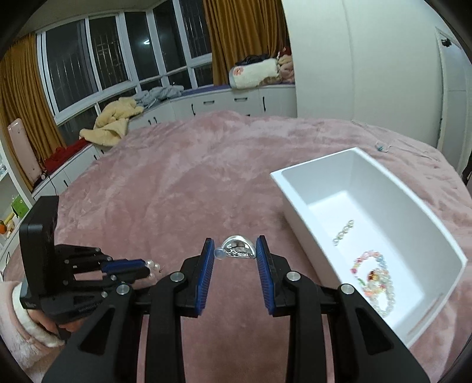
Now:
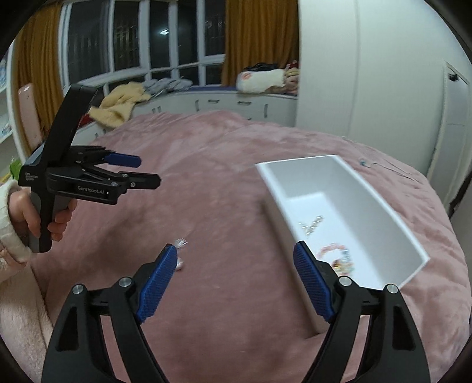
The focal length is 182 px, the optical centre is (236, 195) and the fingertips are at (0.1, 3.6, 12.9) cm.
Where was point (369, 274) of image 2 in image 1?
[406, 281]
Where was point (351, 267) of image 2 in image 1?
[387, 275]
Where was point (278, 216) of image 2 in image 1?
[303, 230]
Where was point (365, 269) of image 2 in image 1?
[402, 276]
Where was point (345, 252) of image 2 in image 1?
[380, 260]
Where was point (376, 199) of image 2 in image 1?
[402, 189]
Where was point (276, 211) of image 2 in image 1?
[300, 224]
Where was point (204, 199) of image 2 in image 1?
[215, 220]
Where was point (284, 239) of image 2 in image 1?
[314, 257]
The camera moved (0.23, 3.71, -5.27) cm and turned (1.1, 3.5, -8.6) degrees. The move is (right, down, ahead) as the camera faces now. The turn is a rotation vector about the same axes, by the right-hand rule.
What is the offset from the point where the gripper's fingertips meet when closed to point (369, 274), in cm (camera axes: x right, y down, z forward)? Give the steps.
In image 1: (406, 281)
Lens distortion: too large to triangulate
Depth ≈ 22.7 cm
Right of the camera ≈ 22.9 cm
Down from the camera ≈ 13.4 cm
From the fingertips = (right, down, depth) - fingertips = (22.9, 13.4, 22.7) - (0.1, 3.6, 12.9) = (22.8, 9.8, 9.8) cm
If I closed now, would that point be between the fingertips? no
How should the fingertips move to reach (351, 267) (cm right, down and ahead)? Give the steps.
In image 1: (387, 275)
Lens distortion: too large to triangulate
Depth ≈ 24.5 cm
Right of the camera ≈ 19.7 cm
Down from the camera ≈ 12.2 cm
From the fingertips = (right, down, depth) - fingertips = (19.7, 12.2, 24.5) - (0.1, 3.6, 12.9) = (19.6, 8.6, 11.6) cm
If I closed now, would that point be between the fingertips? no
